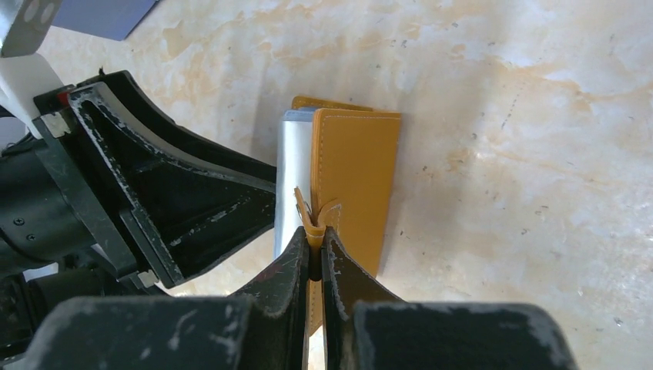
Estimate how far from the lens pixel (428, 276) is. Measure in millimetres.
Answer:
198 mm
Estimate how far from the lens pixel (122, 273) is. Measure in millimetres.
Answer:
161 mm
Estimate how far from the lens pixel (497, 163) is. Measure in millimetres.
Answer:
174 mm
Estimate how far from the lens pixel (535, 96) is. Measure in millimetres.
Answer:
163 mm
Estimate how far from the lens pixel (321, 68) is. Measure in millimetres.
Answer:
222 mm
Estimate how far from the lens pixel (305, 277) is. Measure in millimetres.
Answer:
89 mm
